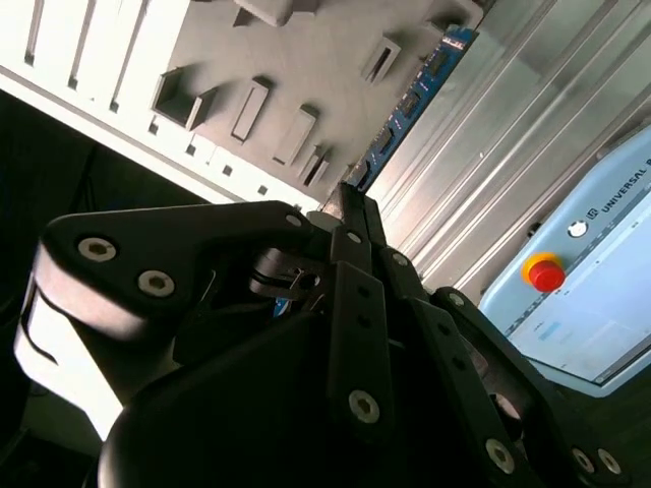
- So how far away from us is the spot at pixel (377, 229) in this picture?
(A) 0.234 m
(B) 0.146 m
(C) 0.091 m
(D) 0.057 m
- B
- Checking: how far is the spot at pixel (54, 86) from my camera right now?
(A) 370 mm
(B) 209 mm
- A
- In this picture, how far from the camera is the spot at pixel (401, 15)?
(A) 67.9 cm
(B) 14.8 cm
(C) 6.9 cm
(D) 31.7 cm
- D
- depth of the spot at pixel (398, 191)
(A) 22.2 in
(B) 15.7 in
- B
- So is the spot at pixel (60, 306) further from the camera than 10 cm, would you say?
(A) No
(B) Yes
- A
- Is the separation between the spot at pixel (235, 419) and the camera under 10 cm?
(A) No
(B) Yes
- B
